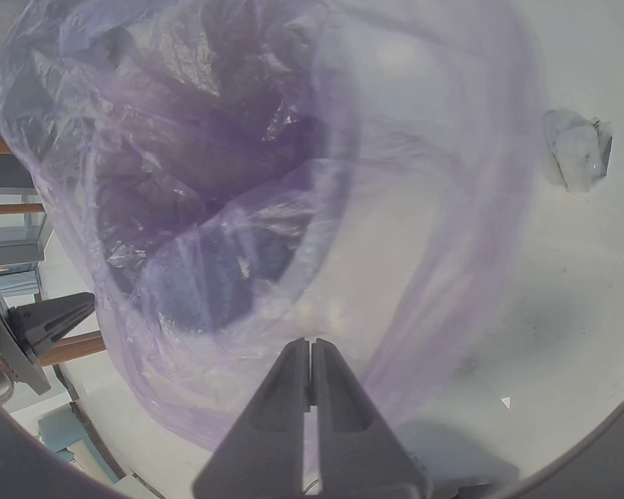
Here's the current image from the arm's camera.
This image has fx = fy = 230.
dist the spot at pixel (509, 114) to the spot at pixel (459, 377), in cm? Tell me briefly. Roughly 36.8cm.
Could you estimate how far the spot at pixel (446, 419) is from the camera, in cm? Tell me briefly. Close to 29.6cm.
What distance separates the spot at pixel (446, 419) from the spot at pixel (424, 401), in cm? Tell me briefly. Looks like 5.7cm.
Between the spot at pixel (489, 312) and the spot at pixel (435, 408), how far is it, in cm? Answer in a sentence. I'd say 17.6cm.
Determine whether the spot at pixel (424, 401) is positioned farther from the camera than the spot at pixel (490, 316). yes
